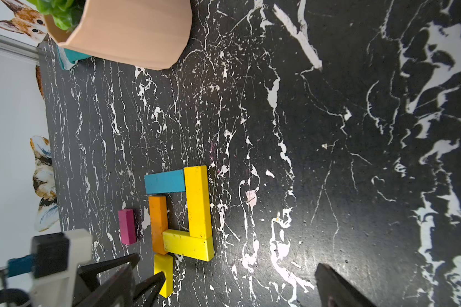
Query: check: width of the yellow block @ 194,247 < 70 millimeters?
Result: Yes
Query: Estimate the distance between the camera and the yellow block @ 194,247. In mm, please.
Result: About 256 millimeters
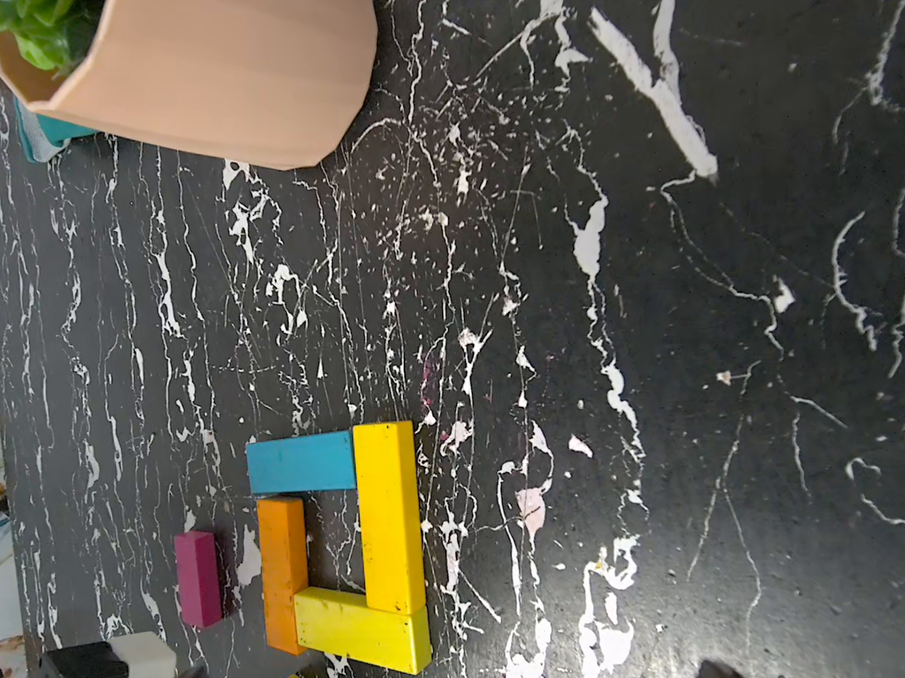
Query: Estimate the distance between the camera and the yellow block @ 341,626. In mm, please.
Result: About 272 millimeters
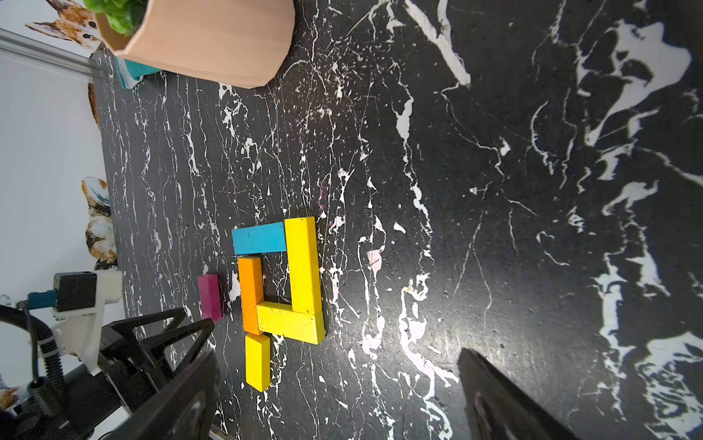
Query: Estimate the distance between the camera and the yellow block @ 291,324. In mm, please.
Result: About 261 millimeters
